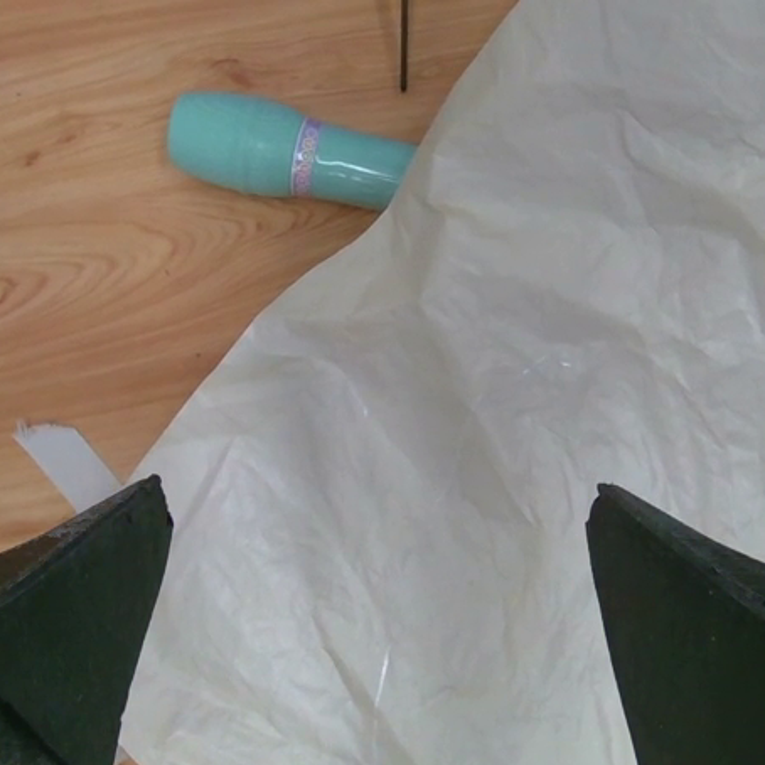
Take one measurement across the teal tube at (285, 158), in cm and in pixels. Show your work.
Real span ≈ 3.9 cm
Edges: (275, 195), (298, 112)
Span in the image = √((298 - 275)² + (195 - 112)²) = 86 px
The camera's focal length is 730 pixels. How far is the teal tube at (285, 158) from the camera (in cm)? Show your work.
Distance from the camera = focal length · real span / span in the image = 730 · 3.9 / 86 = 33.1 cm
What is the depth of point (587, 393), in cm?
34.9
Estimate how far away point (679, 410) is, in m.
0.352
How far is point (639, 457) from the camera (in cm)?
34.9
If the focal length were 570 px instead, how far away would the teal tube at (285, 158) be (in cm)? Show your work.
Distance from the camera = focal length · real span / span in the image = 570 · 3.9 / 86 = 25.8 cm
